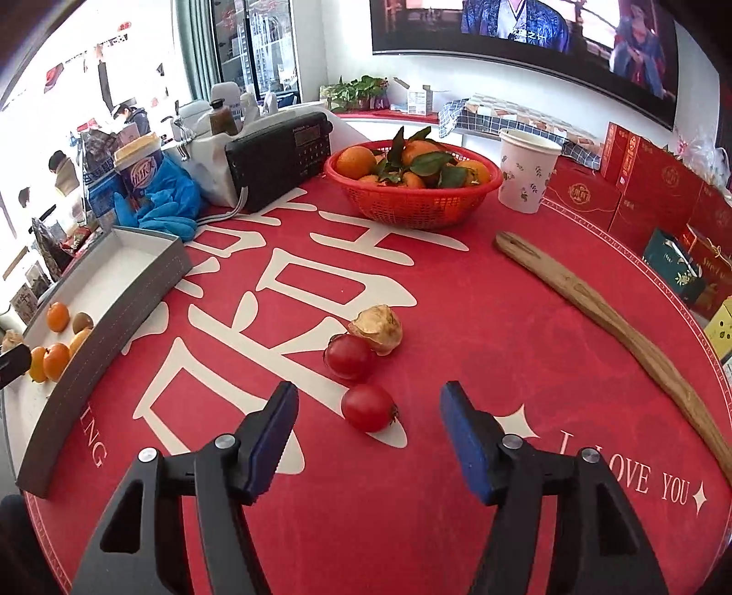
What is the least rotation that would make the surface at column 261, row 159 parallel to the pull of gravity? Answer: 1 degree
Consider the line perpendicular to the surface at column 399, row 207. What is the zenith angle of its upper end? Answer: 65 degrees
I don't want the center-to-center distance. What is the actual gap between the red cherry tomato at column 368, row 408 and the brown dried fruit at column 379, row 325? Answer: 0.025 meters
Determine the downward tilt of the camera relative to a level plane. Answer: 46 degrees
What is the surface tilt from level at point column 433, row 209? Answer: 70 degrees
